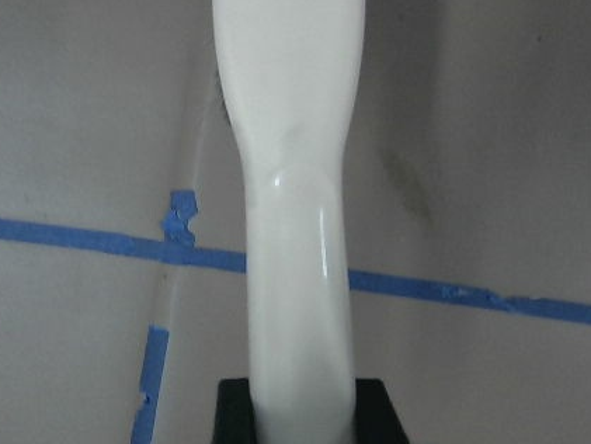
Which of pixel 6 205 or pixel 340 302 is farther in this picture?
pixel 6 205

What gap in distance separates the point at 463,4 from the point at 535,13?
0.111ft

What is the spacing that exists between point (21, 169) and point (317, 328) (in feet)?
0.66

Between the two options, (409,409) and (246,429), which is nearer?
(246,429)

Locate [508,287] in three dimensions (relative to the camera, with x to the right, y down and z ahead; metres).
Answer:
(0.102, 0.031, 0.322)

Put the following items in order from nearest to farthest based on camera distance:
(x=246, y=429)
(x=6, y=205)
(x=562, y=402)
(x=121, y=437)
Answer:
(x=246, y=429)
(x=6, y=205)
(x=121, y=437)
(x=562, y=402)

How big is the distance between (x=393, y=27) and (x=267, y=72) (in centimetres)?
16.8

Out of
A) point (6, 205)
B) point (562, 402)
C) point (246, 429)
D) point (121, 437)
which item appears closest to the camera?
point (246, 429)

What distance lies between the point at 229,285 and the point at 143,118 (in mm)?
87

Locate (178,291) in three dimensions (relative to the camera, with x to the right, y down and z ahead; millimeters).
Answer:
(-54, 32, 304)

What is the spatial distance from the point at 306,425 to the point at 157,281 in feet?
0.58

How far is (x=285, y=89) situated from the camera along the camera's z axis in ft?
0.48

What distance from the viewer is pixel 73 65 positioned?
283mm

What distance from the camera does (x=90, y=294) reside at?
0.30 m

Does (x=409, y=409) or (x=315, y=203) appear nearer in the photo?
(x=315, y=203)

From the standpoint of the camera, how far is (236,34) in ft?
0.48

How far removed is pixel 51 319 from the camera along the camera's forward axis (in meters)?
0.30

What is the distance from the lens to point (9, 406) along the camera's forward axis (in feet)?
1.00

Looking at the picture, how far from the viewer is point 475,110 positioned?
307mm

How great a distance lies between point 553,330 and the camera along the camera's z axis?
0.33 m

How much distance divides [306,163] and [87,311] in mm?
193

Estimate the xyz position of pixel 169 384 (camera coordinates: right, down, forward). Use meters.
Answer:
(-0.060, 0.077, 0.311)

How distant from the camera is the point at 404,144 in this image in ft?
1.00
